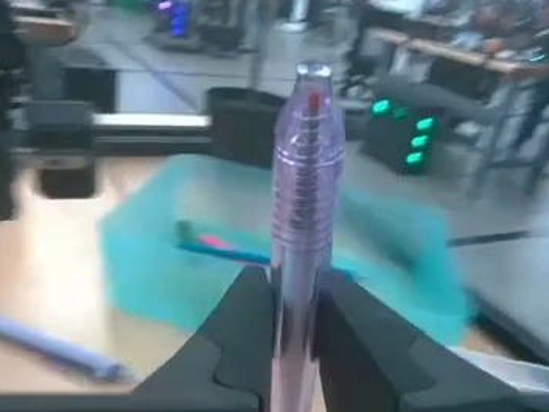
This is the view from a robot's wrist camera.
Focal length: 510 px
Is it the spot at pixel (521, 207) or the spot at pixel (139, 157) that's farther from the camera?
spot at pixel (521, 207)
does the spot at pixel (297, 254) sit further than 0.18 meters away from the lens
No
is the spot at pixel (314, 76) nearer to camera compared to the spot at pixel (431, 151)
Yes
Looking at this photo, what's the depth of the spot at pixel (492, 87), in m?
3.19
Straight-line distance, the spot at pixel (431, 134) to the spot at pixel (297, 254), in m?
3.34
